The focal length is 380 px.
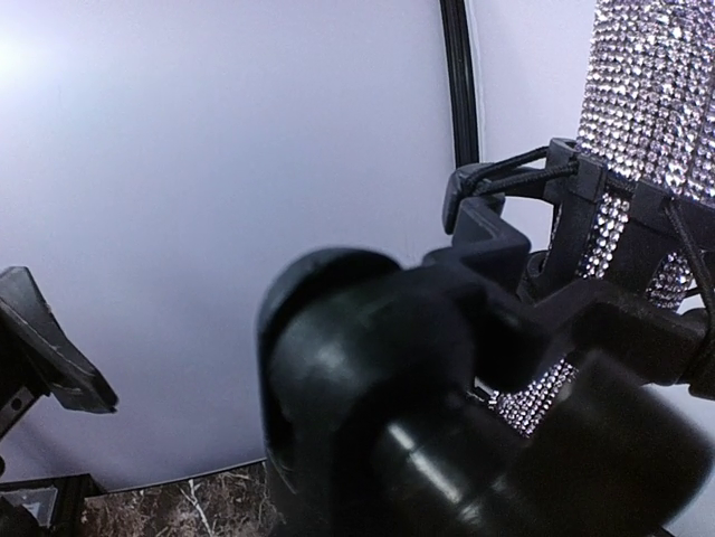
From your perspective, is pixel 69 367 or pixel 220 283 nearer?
pixel 69 367

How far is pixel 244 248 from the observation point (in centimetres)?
50.6

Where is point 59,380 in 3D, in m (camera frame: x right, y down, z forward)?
(-0.119, 0.046, 0.123)

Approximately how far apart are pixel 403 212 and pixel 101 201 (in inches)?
17.18

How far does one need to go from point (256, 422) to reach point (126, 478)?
26.1 cm

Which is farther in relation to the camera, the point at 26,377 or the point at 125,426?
the point at 125,426

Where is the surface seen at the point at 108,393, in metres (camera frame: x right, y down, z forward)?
(-0.075, 0.039, 0.100)

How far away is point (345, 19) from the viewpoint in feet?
1.540

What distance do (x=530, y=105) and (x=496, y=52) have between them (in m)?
0.105

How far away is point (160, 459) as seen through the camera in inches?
20.75

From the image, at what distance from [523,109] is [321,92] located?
0.283 metres

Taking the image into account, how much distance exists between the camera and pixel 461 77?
0.537 metres

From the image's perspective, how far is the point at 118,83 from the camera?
384 mm

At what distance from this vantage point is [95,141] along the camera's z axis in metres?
0.392

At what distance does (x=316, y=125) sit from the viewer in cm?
49.9

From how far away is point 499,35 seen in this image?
458mm

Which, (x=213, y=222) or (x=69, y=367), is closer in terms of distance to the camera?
(x=69, y=367)
